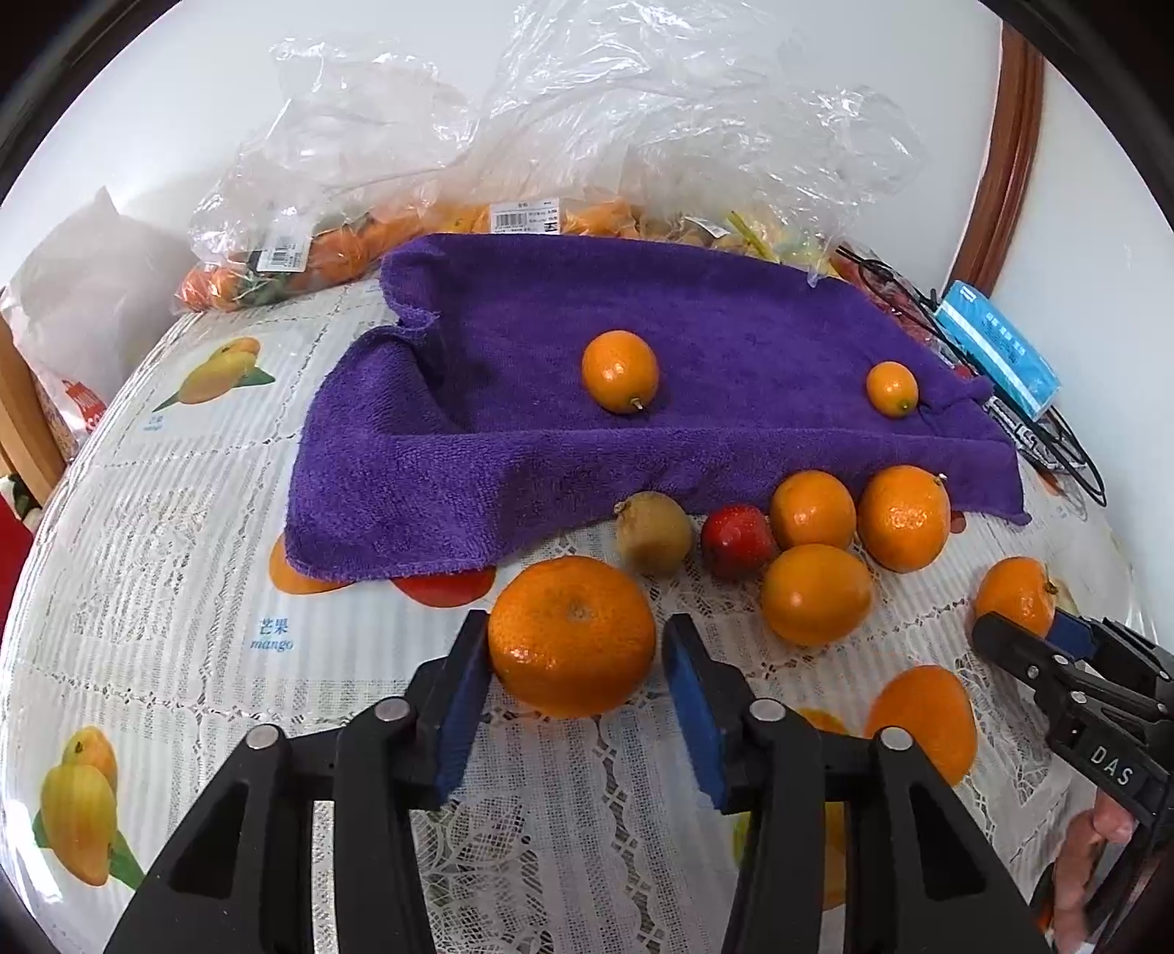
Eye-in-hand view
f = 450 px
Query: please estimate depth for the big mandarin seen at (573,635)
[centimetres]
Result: 9.8 cm
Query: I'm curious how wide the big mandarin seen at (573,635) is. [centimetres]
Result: 4.0 cm
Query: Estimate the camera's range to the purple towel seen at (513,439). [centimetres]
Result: 11.9 cm
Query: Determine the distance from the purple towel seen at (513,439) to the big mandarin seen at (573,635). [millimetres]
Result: 54 mm
